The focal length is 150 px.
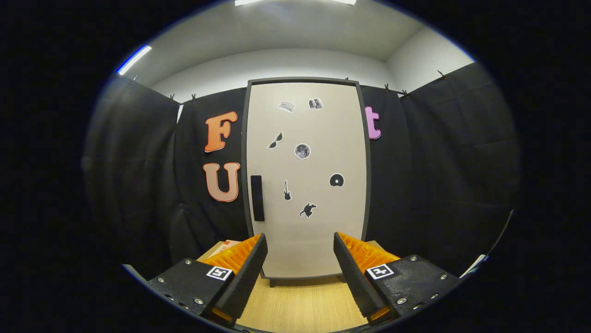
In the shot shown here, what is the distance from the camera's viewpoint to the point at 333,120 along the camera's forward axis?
0.407 m

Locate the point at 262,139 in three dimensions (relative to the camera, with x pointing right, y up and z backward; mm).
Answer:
(-104, 104, -404)

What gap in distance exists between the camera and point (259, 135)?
1.322 ft

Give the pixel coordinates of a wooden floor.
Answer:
(302, 305)

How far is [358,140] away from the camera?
40.9 centimetres

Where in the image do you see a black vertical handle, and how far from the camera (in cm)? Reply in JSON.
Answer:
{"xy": [257, 198], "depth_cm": 40.1}

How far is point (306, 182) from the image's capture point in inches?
16.33

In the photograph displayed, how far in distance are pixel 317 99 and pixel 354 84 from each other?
15.4cm

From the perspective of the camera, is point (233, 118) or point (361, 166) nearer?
point (361, 166)

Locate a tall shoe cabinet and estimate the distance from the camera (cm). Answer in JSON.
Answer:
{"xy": [304, 180], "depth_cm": 41.4}

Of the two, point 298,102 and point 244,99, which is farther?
point 244,99

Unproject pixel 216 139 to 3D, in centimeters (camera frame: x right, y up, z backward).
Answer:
(-58.3, 26.6, -92.1)

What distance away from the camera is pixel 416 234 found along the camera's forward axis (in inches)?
34.59

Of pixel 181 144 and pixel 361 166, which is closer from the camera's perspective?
pixel 361 166

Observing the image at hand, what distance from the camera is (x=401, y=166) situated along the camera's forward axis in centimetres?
104.1

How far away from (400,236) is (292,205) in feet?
4.160

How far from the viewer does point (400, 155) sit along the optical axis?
3.408ft

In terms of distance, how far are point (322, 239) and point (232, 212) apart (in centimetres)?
75.3

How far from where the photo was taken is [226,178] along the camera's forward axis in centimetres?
93.5

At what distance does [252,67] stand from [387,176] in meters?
1.581
